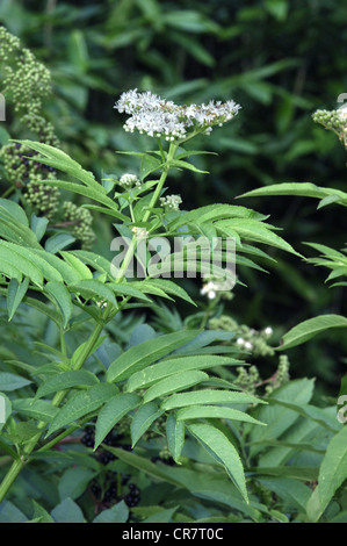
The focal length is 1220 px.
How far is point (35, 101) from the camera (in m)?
1.38
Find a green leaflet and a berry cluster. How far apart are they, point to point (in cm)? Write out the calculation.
Green leaflet: pixel (175, 368), depth ≈ 99.0 cm
Berry cluster: pixel (115, 490), depth ≈ 130.1 cm
Gap in the image plane ≈ 16.7 cm
Depth gap = 130.1 - 99.0 = 31.1 cm
Total distance = √(gap in the image plane² + depth gap²) = √(16.7² + 31.1²) = 35.3 cm
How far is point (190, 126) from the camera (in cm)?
104.6
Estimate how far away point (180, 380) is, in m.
0.96
